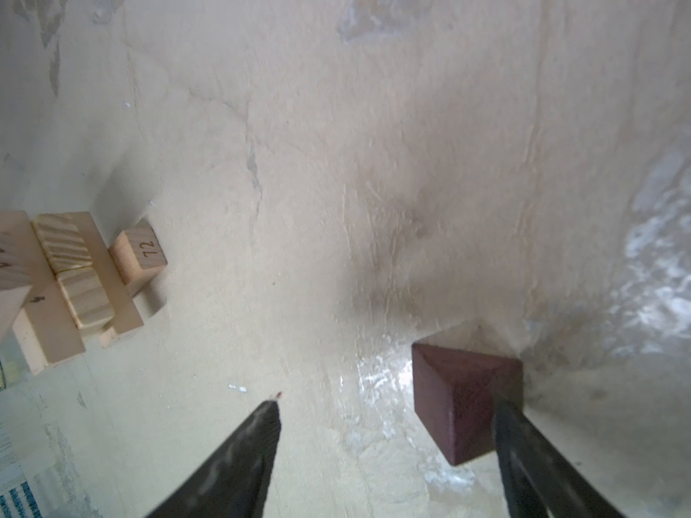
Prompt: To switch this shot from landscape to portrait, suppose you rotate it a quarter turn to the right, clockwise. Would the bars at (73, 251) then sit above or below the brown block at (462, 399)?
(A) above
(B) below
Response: A

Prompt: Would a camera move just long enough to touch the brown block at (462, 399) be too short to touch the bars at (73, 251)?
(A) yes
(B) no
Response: A

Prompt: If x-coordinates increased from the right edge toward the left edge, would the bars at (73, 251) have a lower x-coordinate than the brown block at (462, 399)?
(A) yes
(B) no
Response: B

